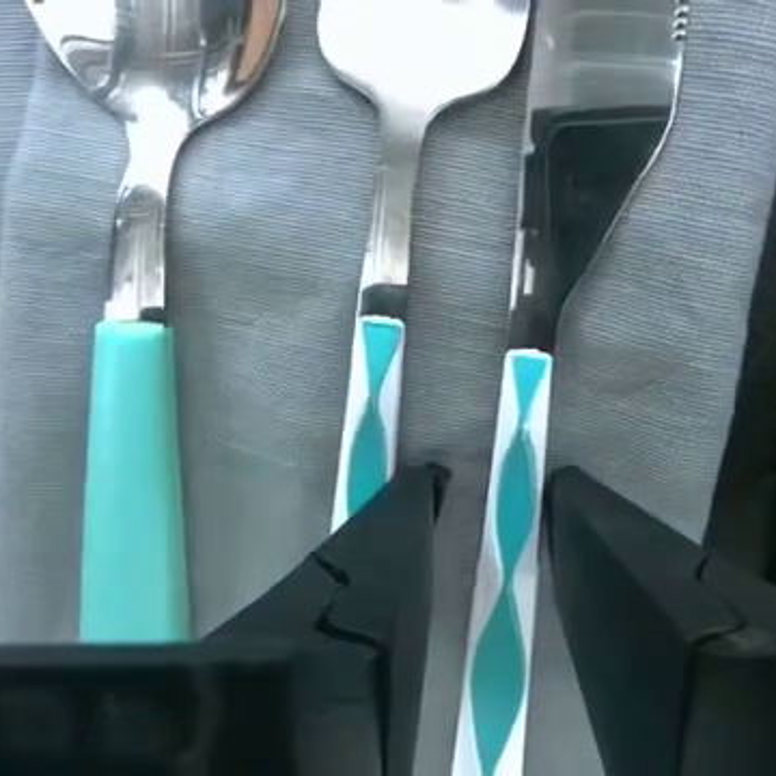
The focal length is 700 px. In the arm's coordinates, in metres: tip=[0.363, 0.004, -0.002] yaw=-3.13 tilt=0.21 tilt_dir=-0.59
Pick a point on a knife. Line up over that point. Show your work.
Knife: at (533, 324)
Where the gripper would land: (508, 508)
Offset right in the image ≈ 0.003 m
Offset up in the image ≈ 0.029 m
Image right, in the arm's axes = (cos(yaw), sin(yaw)) = (cos(-3.13), sin(-3.13)) = (-1.000, -0.012)
Image up, in the arm's axes = (-sin(yaw), cos(yaw)) = (0.012, -1.000)
Move = offset right × image right + offset up × image up = 0.003 × (-1.000, -0.012) + 0.029 × (0.012, -1.000) = (-0.003, -0.029) m
Goal = tip + move = (0.363, 0.004) + (-0.003, -0.029) = (0.360, -0.025) m
Distance to move = √((-0.003)² + (-0.029)²) = 0.029 m
Already lined up (within 0.02 m)? 0.029 ≥ 0.02, so no
